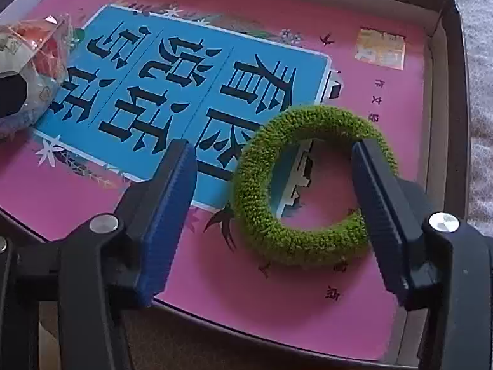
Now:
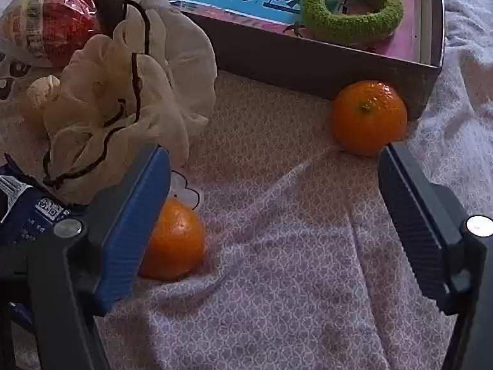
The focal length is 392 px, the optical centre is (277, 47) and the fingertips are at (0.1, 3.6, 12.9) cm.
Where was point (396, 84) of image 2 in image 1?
out of view
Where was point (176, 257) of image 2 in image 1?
out of view
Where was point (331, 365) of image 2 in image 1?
out of view
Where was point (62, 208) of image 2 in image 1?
out of view
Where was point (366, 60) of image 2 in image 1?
[315, 359]
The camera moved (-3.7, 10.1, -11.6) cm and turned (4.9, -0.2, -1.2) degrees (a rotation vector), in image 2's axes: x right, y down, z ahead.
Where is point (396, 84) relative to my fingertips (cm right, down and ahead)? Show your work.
In image 1: out of view, so can't triangulate
Depth by eye ~ 20.5 cm
Right of the camera ~ 6.5 cm
Down from the camera ~ 2.0 cm
From the fingertips = (right, down, depth) - fingertips = (6.5, 2.0, 20.5) - (0.1, 3.6, 12.9) = (6.4, -1.6, 7.6) cm
Is that point where the fingertips would close? no
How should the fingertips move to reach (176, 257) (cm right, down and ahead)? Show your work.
In image 1: out of view, so can't triangulate
Depth by eye ~ 13.6 cm
Right of the camera ~ -4.0 cm
Down from the camera ~ 8.3 cm
From the fingertips = (right, down, depth) - fingertips = (-4.0, 8.3, 13.6) - (0.1, 3.6, 12.9) = (-4.1, 4.7, 0.7) cm
Is that point where the fingertips would close? no
